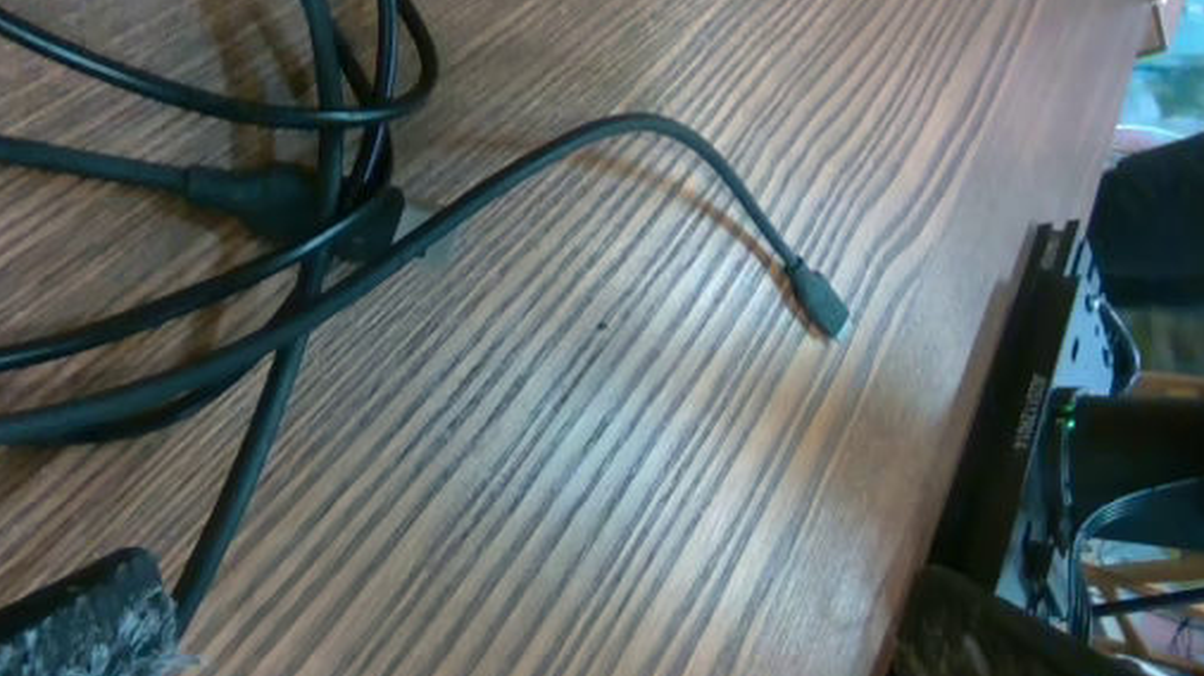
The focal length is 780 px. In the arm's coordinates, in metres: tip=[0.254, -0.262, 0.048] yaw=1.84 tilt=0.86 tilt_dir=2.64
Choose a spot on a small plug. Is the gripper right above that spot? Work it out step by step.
Small plug: pixel (819, 301)
Going straight down, the gripper lands at: (322, 529)
Error right in the picture ≈ 0.174 m
Error up in the picture ≈ 0.062 m
Picture right, in the arm's axes = (cos(yaw), sin(yaw)) = (cos(1.84), sin(1.84)) = (-0.266, 0.964)
Picture up, in the arm's axes = (-sin(yaw), cos(yaw)) = (-0.964, -0.266)
Move = error right · picture right + error up · picture up = 0.174 · (-0.266, 0.964) + 0.062 · (-0.964, -0.266) = (-0.106, 0.151) m
Goal = tip + move = (0.254, -0.262) + (-0.106, 0.151) = (0.148, -0.111) m
Length of the move = √((-0.106)² + 0.151²) = 0.184 m
Lined up (within 0.02 m)? 0.184 ≥ 0.02, so no
